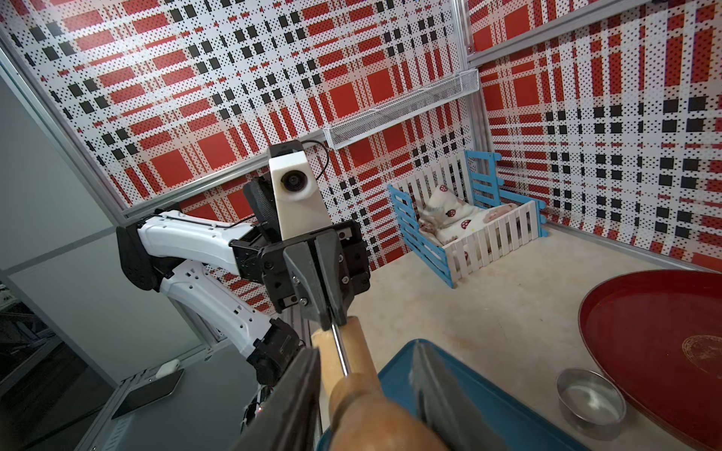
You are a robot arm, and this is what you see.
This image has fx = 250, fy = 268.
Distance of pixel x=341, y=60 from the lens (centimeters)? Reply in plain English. In camera coordinates, pixel x=341, y=60 has a depth of 68.2 centimeters.
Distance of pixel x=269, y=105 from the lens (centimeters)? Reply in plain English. In camera coordinates, pixel x=269, y=105 has a depth of 66.0 centimeters.
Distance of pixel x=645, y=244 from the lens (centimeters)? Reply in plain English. In camera coordinates, pixel x=645, y=244 has a depth of 57.0 centimeters.
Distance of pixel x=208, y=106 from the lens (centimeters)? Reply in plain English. In camera coordinates, pixel x=208, y=106 has a depth of 61.9 centimeters.
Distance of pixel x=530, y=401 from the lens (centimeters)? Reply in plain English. In camera coordinates, pixel x=530, y=401 has a depth of 38.4 centimeters.
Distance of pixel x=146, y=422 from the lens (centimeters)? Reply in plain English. In camera coordinates, pixel x=146, y=422 has a depth of 59.4 centimeters.
